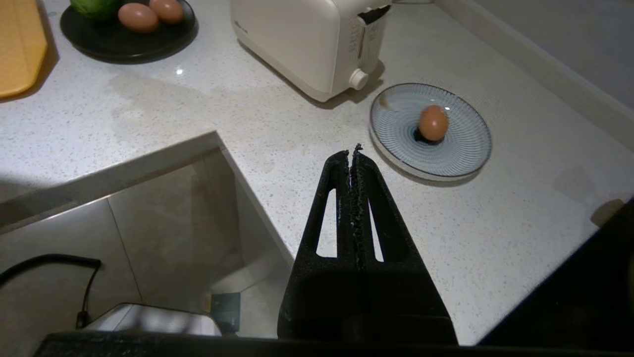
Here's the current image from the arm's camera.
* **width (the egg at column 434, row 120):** 4.0 cm
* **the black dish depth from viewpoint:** 50.6 cm
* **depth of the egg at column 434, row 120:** 45.0 cm
